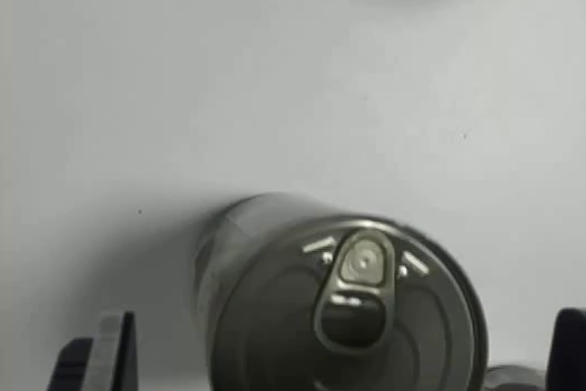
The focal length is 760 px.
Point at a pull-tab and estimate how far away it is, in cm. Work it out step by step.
Position in the image: (353, 304)
Endpoints: (350, 352), (361, 231)
Span in pixels = sqrt((361 - 350)^2 + (352 - 231)^2) = 121 px
Actual span ≈ 2.4 cm
Depth = focal length * actual span / span in pixels = 760 * 2.4 / 121 = 15.1 cm
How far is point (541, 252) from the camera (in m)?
0.310
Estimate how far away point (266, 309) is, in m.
0.150
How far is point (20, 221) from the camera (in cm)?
29.4
